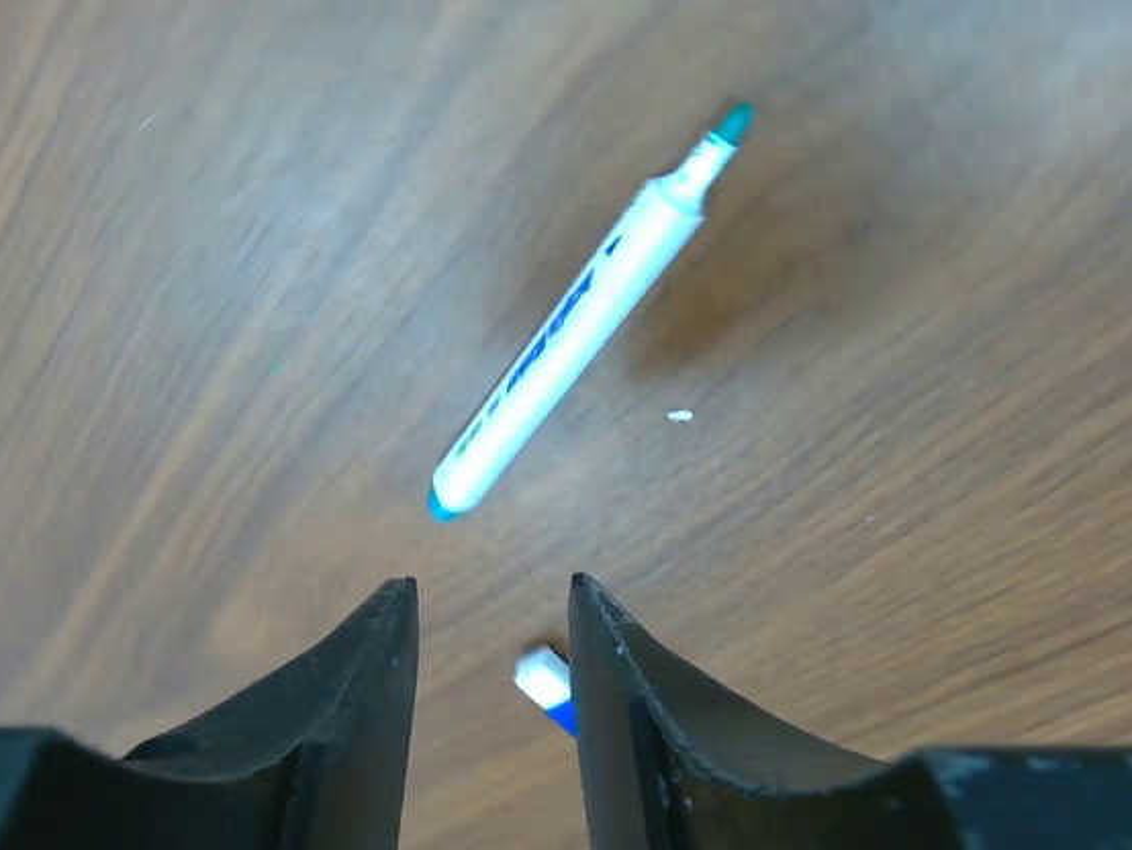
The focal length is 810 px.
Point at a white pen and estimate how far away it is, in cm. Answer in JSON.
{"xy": [667, 213], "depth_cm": 15.1}
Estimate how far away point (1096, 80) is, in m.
0.132
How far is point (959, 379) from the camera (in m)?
0.164
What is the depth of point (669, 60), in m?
0.143
